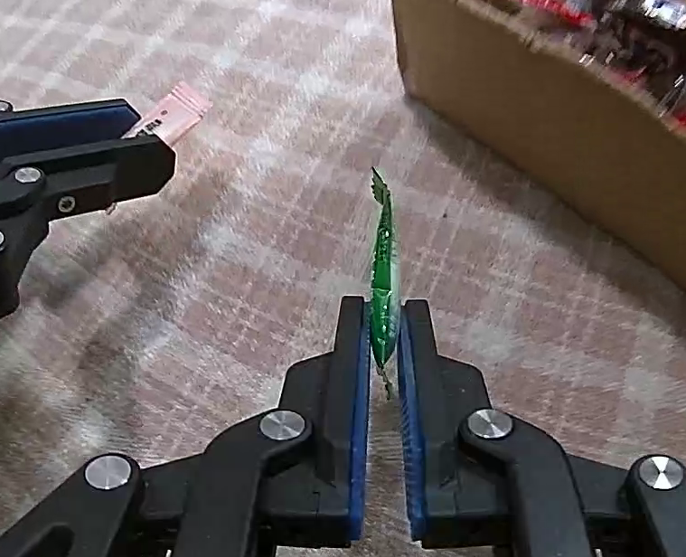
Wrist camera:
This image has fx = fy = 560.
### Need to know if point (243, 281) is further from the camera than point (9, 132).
yes

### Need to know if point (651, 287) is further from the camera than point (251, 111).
no

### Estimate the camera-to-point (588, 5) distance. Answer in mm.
159 millimetres

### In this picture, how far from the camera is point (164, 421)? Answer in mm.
162 millimetres

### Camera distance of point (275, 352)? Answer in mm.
168 millimetres

